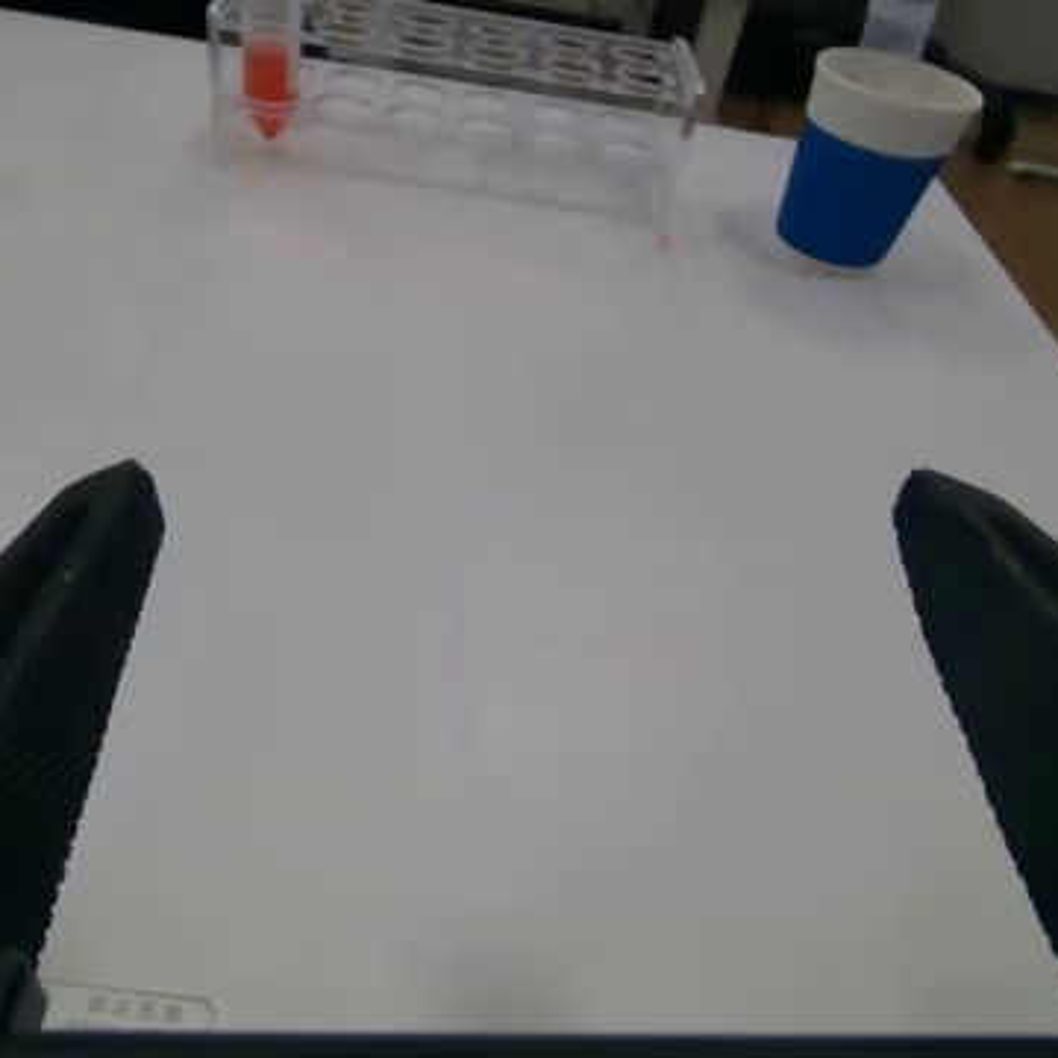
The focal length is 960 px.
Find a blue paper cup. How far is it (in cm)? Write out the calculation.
Location: (891, 107)
Edge pixels: (799, 144), (933, 177)
Apparent span = √((933 - 799)² + (177 - 144)²) = 138 px
Physical span ≈ 6.5 cm
Depth = focal length · physical span / apparent span = 960 · 6.5 / 138 = 45.2 cm
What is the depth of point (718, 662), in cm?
29.9
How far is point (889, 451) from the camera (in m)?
0.393
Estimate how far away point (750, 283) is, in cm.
48.0
